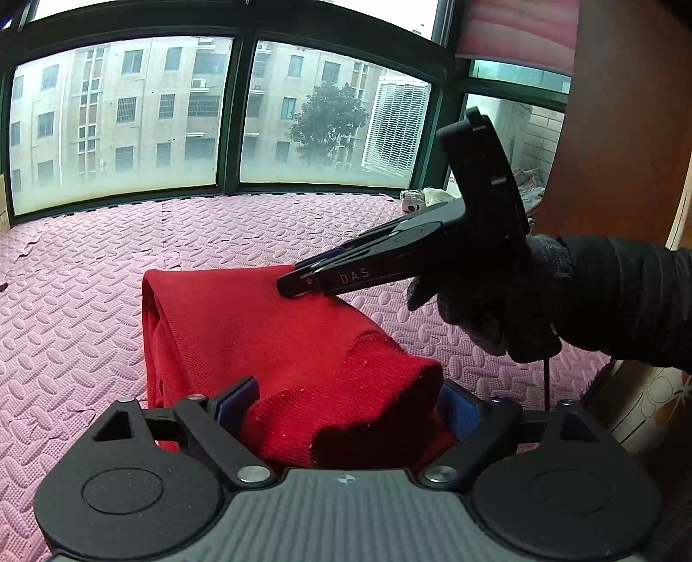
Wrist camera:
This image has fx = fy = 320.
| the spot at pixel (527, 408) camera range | 246 mm |
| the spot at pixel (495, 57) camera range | 633 mm |
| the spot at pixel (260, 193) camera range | 733 mm |
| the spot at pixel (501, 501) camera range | 48 mm |
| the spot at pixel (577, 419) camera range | 74 mm |
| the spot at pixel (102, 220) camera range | 467 mm |
